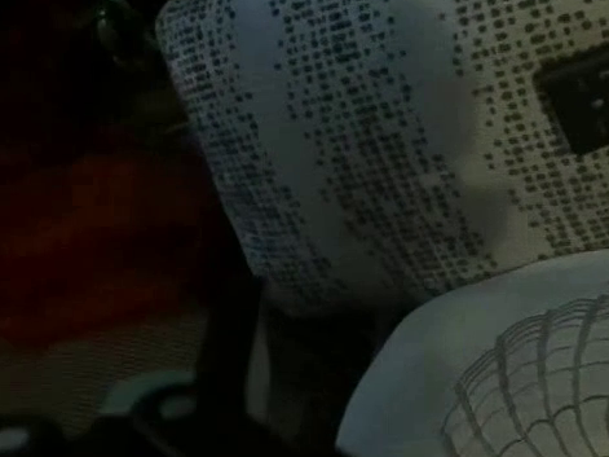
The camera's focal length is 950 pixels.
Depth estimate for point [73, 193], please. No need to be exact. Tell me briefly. The distance from the camera to point [73, 193] is 0.83 m.
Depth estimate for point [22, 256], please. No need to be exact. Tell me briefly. The distance from the camera to point [22, 256] is 0.84 m.
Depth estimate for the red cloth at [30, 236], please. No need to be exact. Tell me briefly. The distance from the camera to the red cloth at [30, 236] is 0.83 m.
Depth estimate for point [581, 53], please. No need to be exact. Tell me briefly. The distance from the camera to point [581, 53] is 0.50 m.
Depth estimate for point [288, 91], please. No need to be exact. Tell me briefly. The distance from the camera to point [288, 91] is 0.61 m.
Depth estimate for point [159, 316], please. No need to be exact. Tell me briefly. The distance from the camera to point [159, 316] is 0.84 m.
